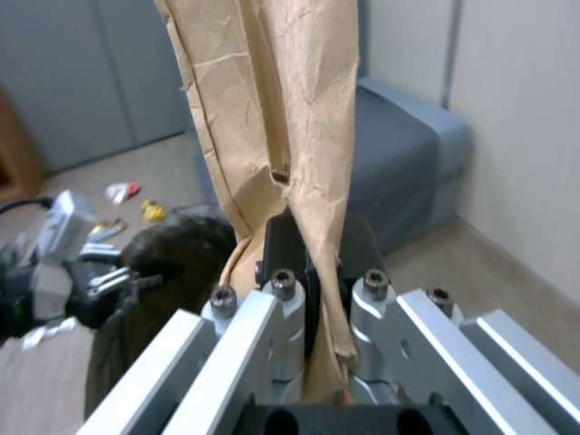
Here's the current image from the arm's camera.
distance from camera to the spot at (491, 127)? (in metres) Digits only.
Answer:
0.878
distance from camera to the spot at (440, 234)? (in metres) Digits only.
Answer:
1.033
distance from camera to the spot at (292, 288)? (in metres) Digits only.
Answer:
0.095
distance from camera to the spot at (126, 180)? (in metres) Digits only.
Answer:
1.658
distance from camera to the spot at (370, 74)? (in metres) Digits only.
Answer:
1.317
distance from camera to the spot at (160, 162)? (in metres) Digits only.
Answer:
1.787
